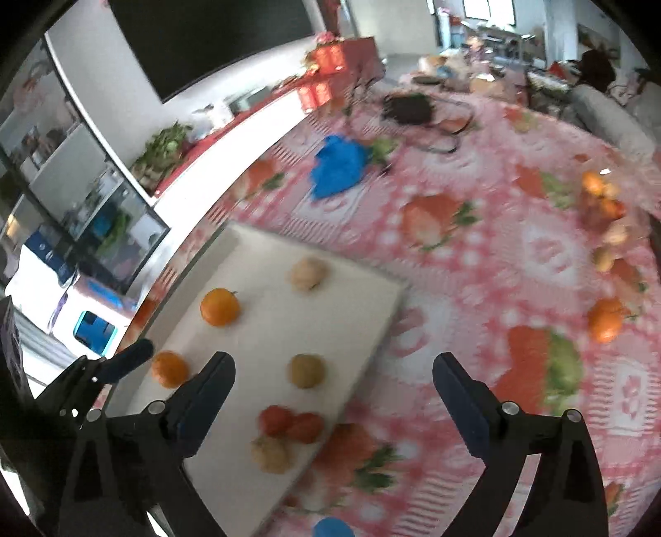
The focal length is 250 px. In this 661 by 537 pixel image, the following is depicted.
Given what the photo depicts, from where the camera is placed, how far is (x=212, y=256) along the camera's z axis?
261 millimetres

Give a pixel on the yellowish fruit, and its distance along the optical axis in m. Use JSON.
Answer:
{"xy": [306, 370], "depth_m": 0.168}

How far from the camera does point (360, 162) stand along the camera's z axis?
0.285m

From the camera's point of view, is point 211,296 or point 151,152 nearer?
point 211,296

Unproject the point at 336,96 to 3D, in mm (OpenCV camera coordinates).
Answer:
(6, -371, 412)

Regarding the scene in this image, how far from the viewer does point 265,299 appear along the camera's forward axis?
0.231 m

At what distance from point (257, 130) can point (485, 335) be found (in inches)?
77.00

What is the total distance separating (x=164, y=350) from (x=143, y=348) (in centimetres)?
8.2

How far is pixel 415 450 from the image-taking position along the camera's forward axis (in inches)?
5.44

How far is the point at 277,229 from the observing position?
28.6 cm

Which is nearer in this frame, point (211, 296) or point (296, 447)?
point (296, 447)

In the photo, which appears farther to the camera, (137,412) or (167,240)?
(167,240)

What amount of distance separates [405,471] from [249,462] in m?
0.116

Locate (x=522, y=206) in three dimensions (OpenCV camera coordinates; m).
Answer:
(0.211, -0.084, 0.218)

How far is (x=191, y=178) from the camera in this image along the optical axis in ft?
4.274

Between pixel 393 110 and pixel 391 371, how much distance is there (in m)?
0.385

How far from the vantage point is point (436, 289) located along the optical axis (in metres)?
0.198

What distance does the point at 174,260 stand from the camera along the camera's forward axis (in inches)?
10.15
